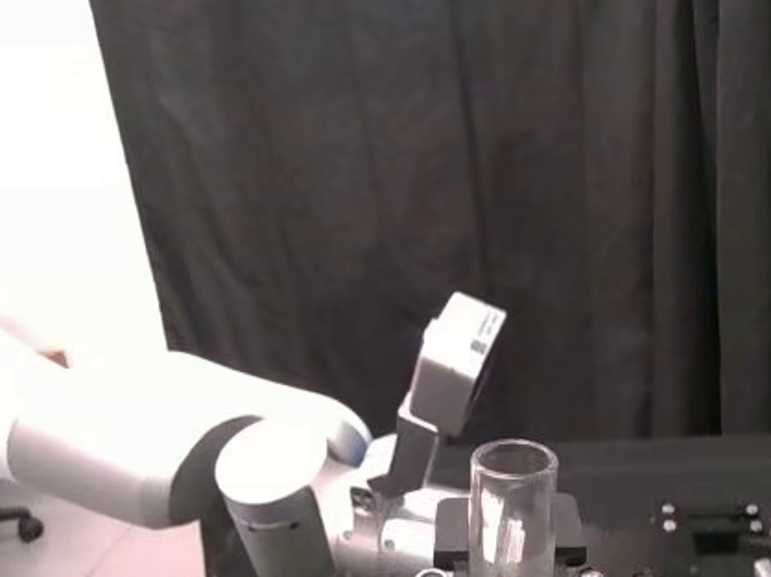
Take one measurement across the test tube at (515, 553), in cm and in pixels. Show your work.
Real span ≈ 1.7 cm
Edge pixels: (469, 552), (552, 554)
Span in pixels = √((552 − 469)² + (554 − 552)²) = 83 px
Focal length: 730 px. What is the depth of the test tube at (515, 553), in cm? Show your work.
Depth = focal length × real span / span in pixels = 730 × 1.7 / 83 = 15.0 cm
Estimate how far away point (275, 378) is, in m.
1.39
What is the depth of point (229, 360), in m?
1.40
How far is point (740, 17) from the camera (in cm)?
77.8
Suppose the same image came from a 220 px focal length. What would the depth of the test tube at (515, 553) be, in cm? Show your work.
Depth = focal length × real span / span in pixels = 220 × 1.7 / 83 = 4.5 cm
